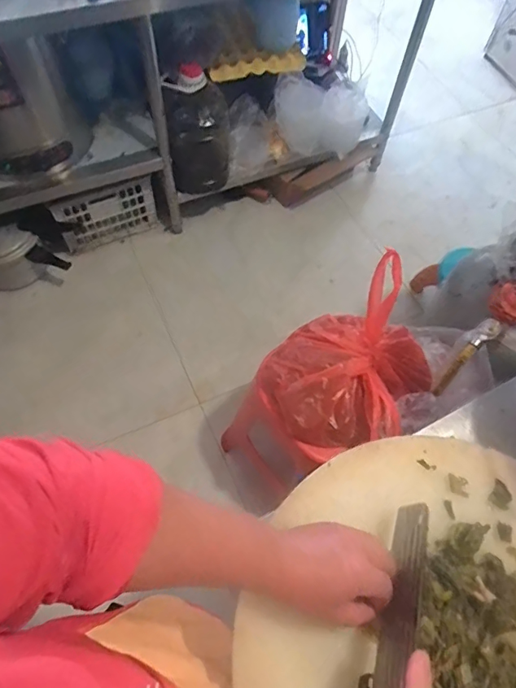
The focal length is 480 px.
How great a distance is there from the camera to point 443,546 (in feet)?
1.57

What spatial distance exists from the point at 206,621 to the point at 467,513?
37.0 cm

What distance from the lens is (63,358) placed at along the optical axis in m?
1.40

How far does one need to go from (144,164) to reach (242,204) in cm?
45.4

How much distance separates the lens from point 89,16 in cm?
112.3

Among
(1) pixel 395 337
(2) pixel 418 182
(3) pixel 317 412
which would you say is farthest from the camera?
(2) pixel 418 182

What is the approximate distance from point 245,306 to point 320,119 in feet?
2.60

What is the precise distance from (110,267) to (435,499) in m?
1.50

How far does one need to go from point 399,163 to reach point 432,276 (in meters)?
0.66

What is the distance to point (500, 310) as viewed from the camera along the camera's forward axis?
897 millimetres

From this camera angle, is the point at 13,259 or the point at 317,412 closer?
the point at 317,412

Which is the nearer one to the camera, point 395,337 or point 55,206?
point 395,337

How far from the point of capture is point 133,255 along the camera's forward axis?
1.77 m

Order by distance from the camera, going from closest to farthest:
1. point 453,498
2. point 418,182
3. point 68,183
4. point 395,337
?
1. point 453,498
2. point 395,337
3. point 68,183
4. point 418,182

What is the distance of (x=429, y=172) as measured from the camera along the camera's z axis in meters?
2.04

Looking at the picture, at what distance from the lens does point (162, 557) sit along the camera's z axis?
0.37 meters

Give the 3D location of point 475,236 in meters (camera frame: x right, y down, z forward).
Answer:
(0.918, -0.454, 2.006)

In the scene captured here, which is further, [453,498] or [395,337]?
[395,337]

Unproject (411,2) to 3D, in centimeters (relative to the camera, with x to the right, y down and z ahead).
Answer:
(64.1, -142.7, 198.9)

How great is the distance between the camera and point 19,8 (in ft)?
3.96

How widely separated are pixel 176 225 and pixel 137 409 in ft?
2.62

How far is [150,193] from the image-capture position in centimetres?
171.6

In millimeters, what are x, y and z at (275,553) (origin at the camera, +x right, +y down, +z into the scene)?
(15, 175, 398)
